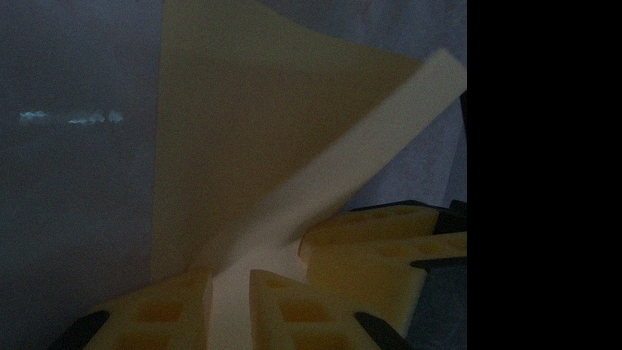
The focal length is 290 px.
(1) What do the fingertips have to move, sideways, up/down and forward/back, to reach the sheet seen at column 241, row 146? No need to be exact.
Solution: Right by 3 millimeters; up by 41 millimeters; forward by 17 millimeters
